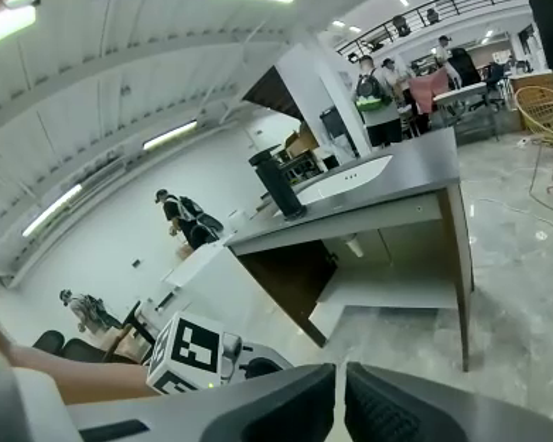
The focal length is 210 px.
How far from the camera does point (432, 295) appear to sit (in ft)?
2.13

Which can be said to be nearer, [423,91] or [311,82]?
[423,91]

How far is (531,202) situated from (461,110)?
97.39 inches

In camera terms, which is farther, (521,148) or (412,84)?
(412,84)

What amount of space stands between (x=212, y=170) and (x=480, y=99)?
5.95 m

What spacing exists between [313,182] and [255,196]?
17.953 ft

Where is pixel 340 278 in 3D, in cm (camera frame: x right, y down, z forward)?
(35.0, 32.4, 114.2)

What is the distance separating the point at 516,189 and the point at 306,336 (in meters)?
1.94

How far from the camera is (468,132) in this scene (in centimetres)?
228.7

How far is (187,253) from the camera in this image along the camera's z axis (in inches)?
190.72

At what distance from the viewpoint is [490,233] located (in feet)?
2.92

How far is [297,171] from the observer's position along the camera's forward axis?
191.12 inches

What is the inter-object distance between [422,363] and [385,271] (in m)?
0.48

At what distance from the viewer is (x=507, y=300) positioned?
0.54m

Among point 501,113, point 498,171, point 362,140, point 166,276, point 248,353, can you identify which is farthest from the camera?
point 166,276

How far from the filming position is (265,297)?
1988mm

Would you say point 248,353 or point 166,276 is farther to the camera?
point 166,276

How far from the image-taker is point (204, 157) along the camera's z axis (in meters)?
5.82

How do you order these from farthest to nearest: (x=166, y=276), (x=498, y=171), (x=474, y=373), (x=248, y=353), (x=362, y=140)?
(x=166, y=276), (x=362, y=140), (x=498, y=171), (x=474, y=373), (x=248, y=353)

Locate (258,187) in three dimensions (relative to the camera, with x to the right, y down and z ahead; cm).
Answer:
(-53.8, -97.6, 646.0)

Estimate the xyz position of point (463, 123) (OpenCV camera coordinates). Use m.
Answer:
(2.581, -1.622, 2.339)

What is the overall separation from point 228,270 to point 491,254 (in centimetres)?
208.2

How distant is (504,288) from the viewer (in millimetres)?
584
